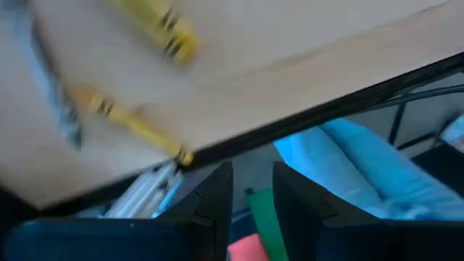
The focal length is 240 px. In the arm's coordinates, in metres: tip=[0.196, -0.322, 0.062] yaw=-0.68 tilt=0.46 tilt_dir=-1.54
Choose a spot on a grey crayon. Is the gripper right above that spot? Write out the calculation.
Grey crayon: pixel (51, 84)
Going straight down, the gripper lands at: (216, 96)
Gap right in the image ~ -0.092 m
Gap up in the image ~ 0.025 m
Image right, in the arm's axes = (cos(yaw), sin(yaw)) = (cos(-0.68), sin(-0.68)) = (0.778, -0.629)
Image up, in the arm's axes = (-sin(yaw), cos(yaw)) = (0.629, 0.778)
Move = gap right * image right + gap up * image up = -0.092 * (0.778, -0.629) + 0.025 * (0.629, 0.778) = (-0.056, 0.077) m
Target = tip + move = (0.196, -0.322) + (-0.056, 0.077) = (0.140, -0.245) m
Length of the move = sqrt((-0.056)**2 + 0.077**2) = 0.095 m
Lined up (within 0.02 m)? 0.095 >= 0.02, so no
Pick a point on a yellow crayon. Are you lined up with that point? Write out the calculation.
Yellow crayon: pixel (100, 105)
Going straight down, the gripper lands at: (216, 96)
Gap right in the image ~ -0.073 m
Gap up in the image ~ 0.007 m, ignoring height (the point only appears below the landing spot because of the viewpoint)
Image right, in the arm's axes = (cos(yaw), sin(yaw)) = (cos(-0.68), sin(-0.68)) = (0.778, -0.629)
Image up, in the arm's axes = (-sin(yaw), cos(yaw)) = (0.629, 0.778)
Move = gap right * image right + gap up * image up = -0.073 * (0.778, -0.629) + 0.007 * (0.629, 0.778) = (-0.052, 0.051) m
Target = tip + move = (0.196, -0.322) + (-0.052, 0.051) = (0.144, -0.271) m
Length of the move = sqrt((-0.052)**2 + 0.051**2) = 0.073 m
Lined up (within 0.02 m)? 0.073 >= 0.02, so no
